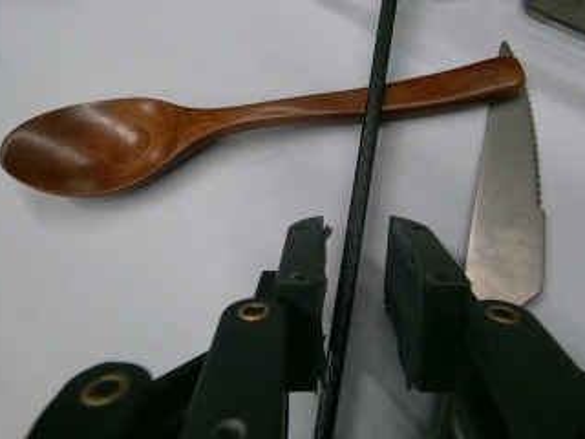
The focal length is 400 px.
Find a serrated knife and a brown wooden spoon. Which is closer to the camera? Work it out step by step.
Serrated knife: pixel (505, 247), depth ≈ 11.4 cm
Brown wooden spoon: pixel (92, 149), depth ≈ 14.1 cm
Depths: 11.4 < 14.1
Closer to the camera: serrated knife
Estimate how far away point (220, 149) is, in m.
0.15
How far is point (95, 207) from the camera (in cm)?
14.5
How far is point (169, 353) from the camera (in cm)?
11.8
